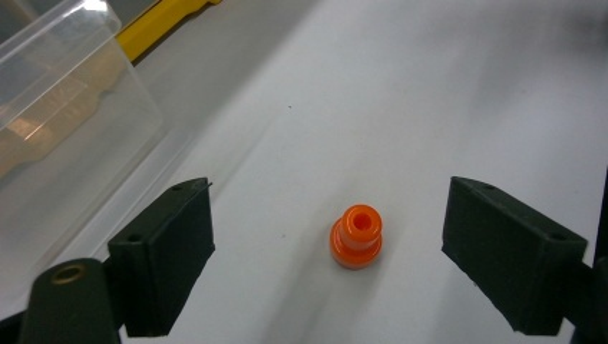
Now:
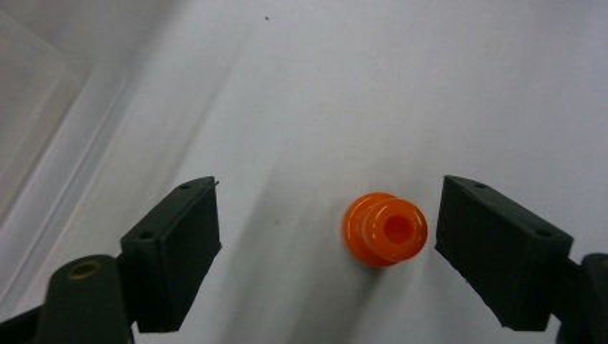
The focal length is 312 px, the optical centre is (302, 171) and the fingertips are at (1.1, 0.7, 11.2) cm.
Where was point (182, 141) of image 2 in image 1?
[224, 177]
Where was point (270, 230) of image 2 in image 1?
[277, 241]
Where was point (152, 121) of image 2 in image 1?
[205, 163]
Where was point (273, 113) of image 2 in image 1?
[288, 164]
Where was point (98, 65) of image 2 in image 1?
[175, 126]
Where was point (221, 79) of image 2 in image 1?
[255, 140]
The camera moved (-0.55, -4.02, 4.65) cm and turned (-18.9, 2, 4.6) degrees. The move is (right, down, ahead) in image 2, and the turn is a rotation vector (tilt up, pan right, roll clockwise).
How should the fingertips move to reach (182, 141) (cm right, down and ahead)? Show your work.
Match in image 1: (224, 177)
Lens distortion: small
Without the rotation = (224, 177) rotated by (18.9, -2, -4.6) degrees = (205, 78)
Disparity in y = 78 - 141 = -63 px
Pixels from centre = 78 - 171 = -93 px
Depth = (focal length * move down - pixels from centre * move ahead) / disparity = (312 * (-4.02) - (-93) * 4.65) / (-63) = (-1254.24 - (-432.45)) / (-63) = -821.79 / (-63) = 13.0 cm
Right of the camera = (x - centre x) * depth / focal length = (182 - 302) * 13.0 / 312 = -5.0 cm
Down from the camera = (y - centre y) * depth / focal length = (141 - 171) * 13.0 / 312 = -1.2 cm
From the fingertips = (right, down, depth) - fingertips = (-5.0, -1.2, 13.0) - (1.1, 0.7, 11.2) = (-6.1, -1.9, 1.8) cm
Between the fingers? no
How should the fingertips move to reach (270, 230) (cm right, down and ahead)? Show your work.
Match in image 1: (277, 241)
Lens distortion: small
Without the rotation = (277, 241) rotated by (18.9, -2, -4.6) degrees = (268, 139)
Disparity in y = 139 - 230 = -91 px
Pixels from centre = 139 - 171 = -32 px
Depth = (focal length * move down - pixels from centre * move ahead) / disparity = (312 * (-4.02) - (-32) * 4.65) / (-91) = (-1254.24 - (-148.8)) / (-91) = -1105.44 / (-91) = 12.1 cm
Right of the camera = (x - centre x) * depth / focal length = (270 - 302) * 12.1 / 312 = -1.2 cm
Down from the camera = (y - centre y) * depth / focal length = (230 - 171) * 12.1 / 312 = 2.3 cm
From the fingertips = (right, down, depth) - fingertips = (-1.2, 2.3, 12.1) - (1.1, 0.7, 11.2) = (-2.3, 1.6, 0.9) cm
Between the fingers? no
